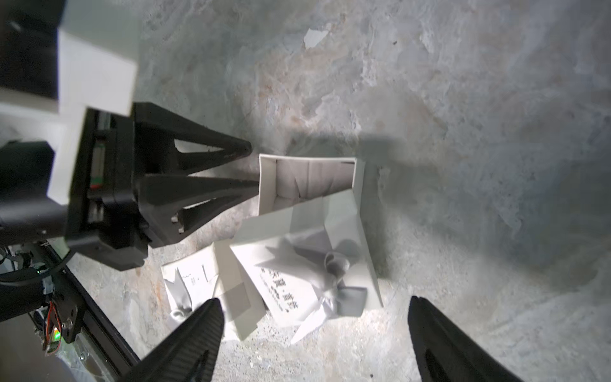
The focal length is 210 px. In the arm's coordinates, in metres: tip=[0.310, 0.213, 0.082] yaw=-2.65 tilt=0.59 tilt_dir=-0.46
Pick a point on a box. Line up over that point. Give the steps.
Box: at (211, 271)
Spot straight below the gripper: (328, 287)
Gap right in the picture: about -0.102 m
Gap up in the picture: about -0.010 m (measured in the arm's xy plane; from this camera angle, the point appears above the landing spot)
Picture right, in the arm's axes = (cos(yaw), sin(yaw)) = (cos(-2.65), sin(-2.65)) = (-0.882, -0.472)
Picture up, in the arm's axes = (-sin(yaw), cos(yaw)) = (0.472, -0.882)
Move = gap right * picture right + gap up * picture up = -0.102 * (-0.882, -0.472) + (-0.010) * (0.472, -0.882) = (0.085, 0.057) m
Target = tip + move = (0.310, 0.213) + (0.085, 0.057) = (0.395, 0.270) m
Length of the move = sqrt(0.085^2 + 0.057^2) = 0.102 m
Lined up to begin with (within 0.02 m)? 0.102 >= 0.02, so no
